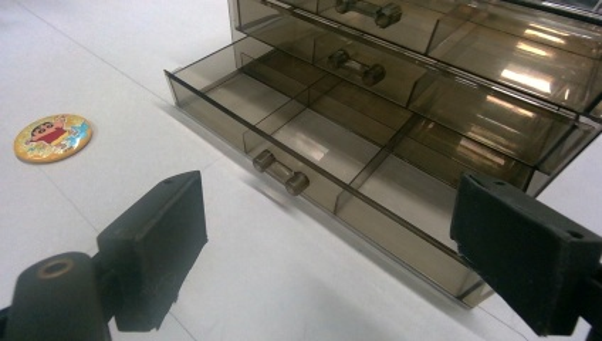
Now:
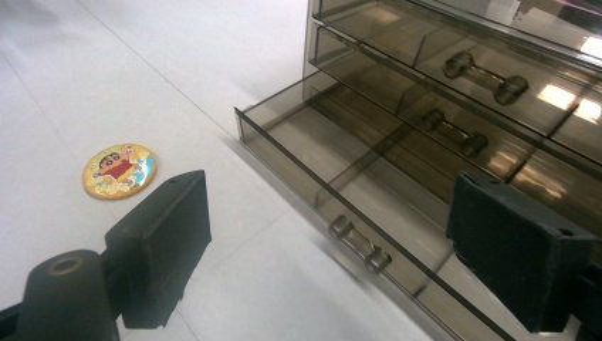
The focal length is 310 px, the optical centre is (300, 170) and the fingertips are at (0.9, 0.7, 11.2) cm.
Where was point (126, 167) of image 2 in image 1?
[59, 133]
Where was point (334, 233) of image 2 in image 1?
[257, 165]
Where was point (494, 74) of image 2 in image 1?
[375, 5]
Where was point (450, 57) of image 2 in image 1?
out of view
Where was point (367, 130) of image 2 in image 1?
[292, 84]
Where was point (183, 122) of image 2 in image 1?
[120, 95]
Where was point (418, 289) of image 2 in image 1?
[335, 204]
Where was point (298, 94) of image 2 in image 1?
[231, 61]
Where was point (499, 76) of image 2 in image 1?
[378, 5]
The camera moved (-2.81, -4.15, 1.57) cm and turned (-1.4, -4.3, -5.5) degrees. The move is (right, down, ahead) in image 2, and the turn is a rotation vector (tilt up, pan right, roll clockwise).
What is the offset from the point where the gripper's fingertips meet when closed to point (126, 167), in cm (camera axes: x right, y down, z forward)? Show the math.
In image 1: (59, 133)
Lens distortion: small
With the camera's turn undone = (59, 133) rotated by (1.4, 4.3, 5.5) degrees = (98, 107)
Disparity in y = 107 − 167 = -60 px
Pixels from centre = 107 − 170 = -63 px
Depth = (focal length × move down − pixels from centre × move ahead) ÷ disparity = (310 × (-4.15) − (-63) × 1.57) ÷ (-60) = (-1286.5 − (-98.91)) ÷ (-60) = -1187.59 ÷ (-60) = 19.8 cm
Right of the camera = (x − centre x) × depth ÷ focal length = (126 − 300) × 19.8 ÷ 310 = -11.1 cm
Down from the camera = (y − centre y) × depth ÷ focal length = (167 − 170) × 19.8 ÷ 310 = -0.2 cm
Offset = (right, down, depth) − fingertips = (-11.1, -0.2, 19.8) − (0.9, 0.7, 11.2) = (-12.0, -0.9, 8.6) cm
Would closing now pinch that exact spot? no
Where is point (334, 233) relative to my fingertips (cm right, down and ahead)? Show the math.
In image 1: (257, 165)
Lens distortion: small
With the camera's turn undone = (257, 165) rotated by (1.4, 4.3, 5.5) degrees = (281, 155)
Disparity in y = 155 − 233 = -78 px
Pixels from centre = 155 − 170 = -15 px
Depth = (focal length × move down − pixels from centre × move ahead) ÷ disparity = (310 × (-4.15) − (-15) × 1.57) ÷ (-78) = (-1286.5 − (-23.55)) ÷ (-78) = -1262.95 ÷ (-78) = 16.2 cm
Right of the camera = (x − centre x) × depth ÷ focal length = (334 − 300) × 16.2 ÷ 310 = 1.8 cm
Down from the camera = (y − centre y) × depth ÷ focal length = (233 − 170) × 16.2 ÷ 310 = 3.3 cm
Offset = (right, down, depth) − fingertips = (1.8, 3.3, 16.2) − (0.9, 0.7, 11.2) = (0.9, 2.6, 5.0) cm
Would closing now pinch that exact spot? no
